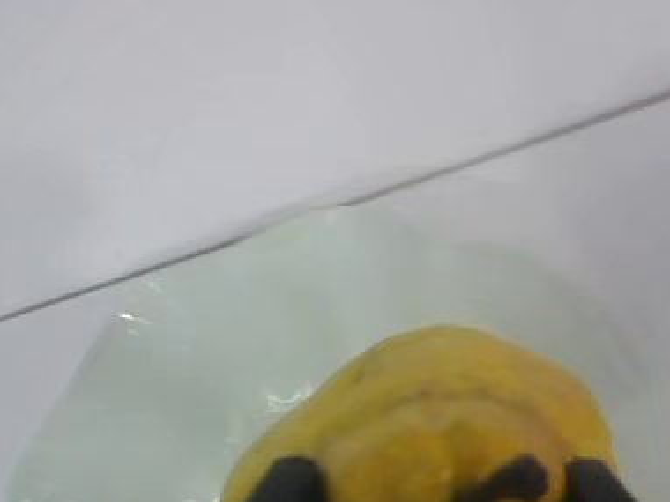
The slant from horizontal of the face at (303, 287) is 35 degrees.
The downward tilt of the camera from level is 66 degrees.
